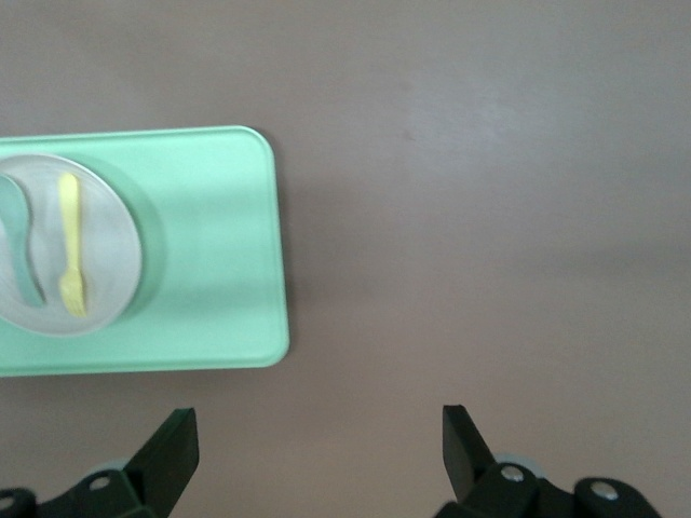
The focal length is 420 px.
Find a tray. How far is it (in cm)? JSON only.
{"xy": [195, 188], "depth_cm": 44.1}
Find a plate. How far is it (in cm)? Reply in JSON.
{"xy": [111, 247], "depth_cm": 45.4}
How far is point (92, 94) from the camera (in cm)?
42.3
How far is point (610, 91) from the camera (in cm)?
41.6
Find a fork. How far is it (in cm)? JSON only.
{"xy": [68, 183], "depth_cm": 43.5}
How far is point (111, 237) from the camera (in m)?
0.452
